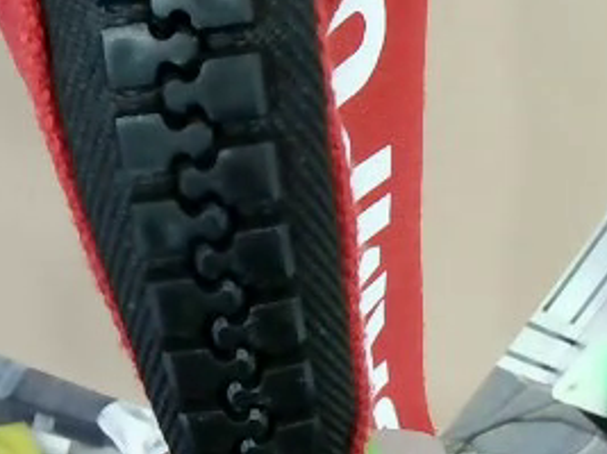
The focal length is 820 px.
Out of point (605, 178) and point (76, 10), which one is the farther away? Point (605, 178).
Out of point (267, 325) and point (464, 289), which one is the farther away? Point (464, 289).
Out of point (401, 207) and point (312, 318), which one is the farther away? Point (401, 207).
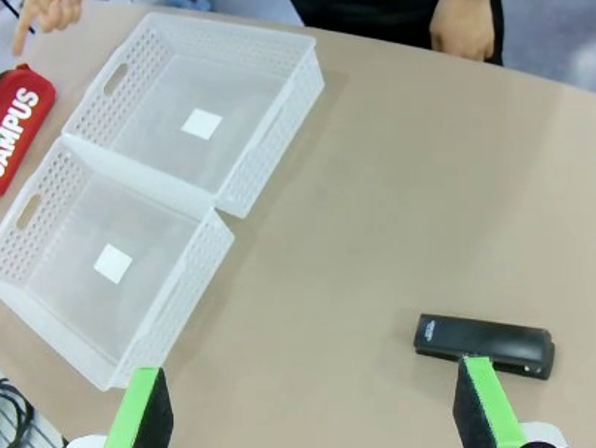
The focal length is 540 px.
Out of point (98, 66) and point (303, 359), which one is the farther away? Point (98, 66).
Out of point (95, 279) and point (535, 395), which one is the farther away? Point (95, 279).
Out of point (280, 125) and point (435, 417), which one is the farther away? Point (280, 125).
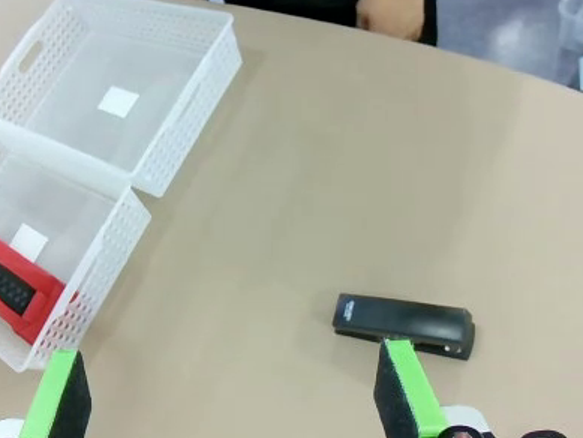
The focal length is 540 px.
Out of point (165, 71) and point (430, 243), which one is the farther away? Point (165, 71).
Out of point (399, 395) and point (357, 281), which one is the farther away? Point (357, 281).
